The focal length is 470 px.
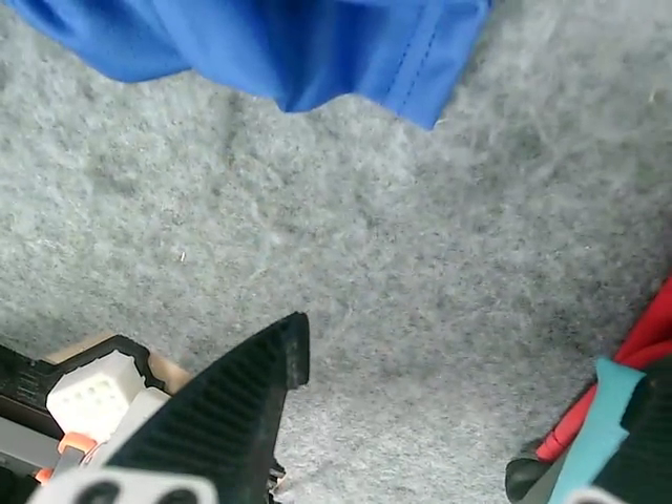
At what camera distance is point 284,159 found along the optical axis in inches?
6.28

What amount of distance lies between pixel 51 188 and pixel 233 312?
0.09m

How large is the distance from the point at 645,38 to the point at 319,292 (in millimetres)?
132

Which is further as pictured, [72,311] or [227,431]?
[72,311]

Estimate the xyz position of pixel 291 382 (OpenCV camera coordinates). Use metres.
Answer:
(-0.014, 0.033, 0.120)

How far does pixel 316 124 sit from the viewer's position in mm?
150

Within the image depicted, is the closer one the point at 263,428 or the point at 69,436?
the point at 263,428

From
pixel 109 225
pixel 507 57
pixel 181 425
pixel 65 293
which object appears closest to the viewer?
pixel 181 425

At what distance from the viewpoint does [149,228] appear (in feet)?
0.61

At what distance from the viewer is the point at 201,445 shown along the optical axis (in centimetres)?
8.5

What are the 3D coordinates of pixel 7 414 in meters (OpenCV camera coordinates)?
(-0.278, 0.133, 0.388)

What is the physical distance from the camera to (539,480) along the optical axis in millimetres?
194

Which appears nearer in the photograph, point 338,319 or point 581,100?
point 581,100

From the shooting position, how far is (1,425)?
396 millimetres

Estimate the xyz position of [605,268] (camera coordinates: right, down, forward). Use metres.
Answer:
(0.089, 0.005, 0.163)

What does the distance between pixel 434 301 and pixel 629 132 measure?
8.6 cm

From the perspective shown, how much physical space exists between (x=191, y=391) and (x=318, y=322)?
0.349 feet

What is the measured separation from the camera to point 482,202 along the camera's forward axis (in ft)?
0.51

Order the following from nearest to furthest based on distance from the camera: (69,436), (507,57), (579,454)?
1. (507,57)
2. (579,454)
3. (69,436)

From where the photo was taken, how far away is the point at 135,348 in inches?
9.07

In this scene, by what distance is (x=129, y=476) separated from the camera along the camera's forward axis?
0.244ft

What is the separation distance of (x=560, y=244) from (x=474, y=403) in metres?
0.09

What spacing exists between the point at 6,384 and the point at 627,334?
1.032 ft
